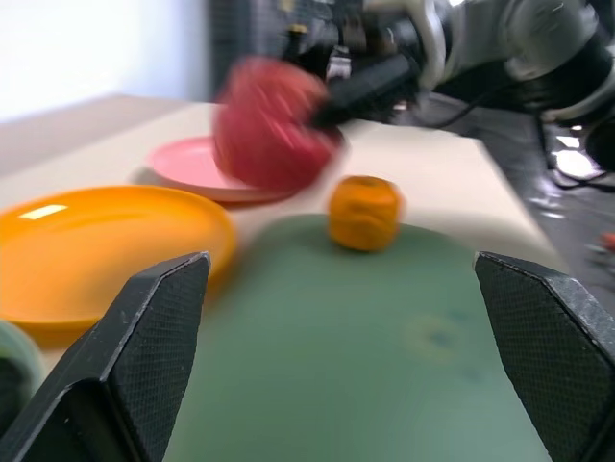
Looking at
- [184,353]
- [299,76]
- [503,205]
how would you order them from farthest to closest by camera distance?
[503,205]
[299,76]
[184,353]

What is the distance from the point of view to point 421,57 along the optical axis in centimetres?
23.5

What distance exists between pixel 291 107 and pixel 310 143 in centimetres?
2.1

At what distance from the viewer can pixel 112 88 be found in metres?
0.812

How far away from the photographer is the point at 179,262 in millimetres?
87

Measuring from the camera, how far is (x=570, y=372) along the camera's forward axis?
6.5 centimetres

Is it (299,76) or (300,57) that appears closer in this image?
(299,76)

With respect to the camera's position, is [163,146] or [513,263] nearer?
[513,263]

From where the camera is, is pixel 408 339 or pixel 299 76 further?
pixel 408 339

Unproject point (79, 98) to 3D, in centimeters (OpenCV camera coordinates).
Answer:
(-44.9, -26.3, 73.6)

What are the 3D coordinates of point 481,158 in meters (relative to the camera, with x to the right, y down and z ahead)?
(0.279, -0.119, 0.603)

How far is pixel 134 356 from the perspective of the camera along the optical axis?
62mm

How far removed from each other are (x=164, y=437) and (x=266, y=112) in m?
0.156

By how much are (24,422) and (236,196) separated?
345 millimetres

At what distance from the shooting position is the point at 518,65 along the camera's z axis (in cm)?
29.2

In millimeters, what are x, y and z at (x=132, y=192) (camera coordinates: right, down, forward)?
(-170, -39, 366)

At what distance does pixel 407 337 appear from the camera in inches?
9.53

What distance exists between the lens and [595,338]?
0.061 metres

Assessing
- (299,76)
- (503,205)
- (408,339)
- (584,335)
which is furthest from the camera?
(503,205)

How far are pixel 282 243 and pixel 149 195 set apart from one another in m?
0.143

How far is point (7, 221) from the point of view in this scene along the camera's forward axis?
298 mm

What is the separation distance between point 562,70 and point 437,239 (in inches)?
6.45

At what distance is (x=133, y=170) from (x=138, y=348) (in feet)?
1.463
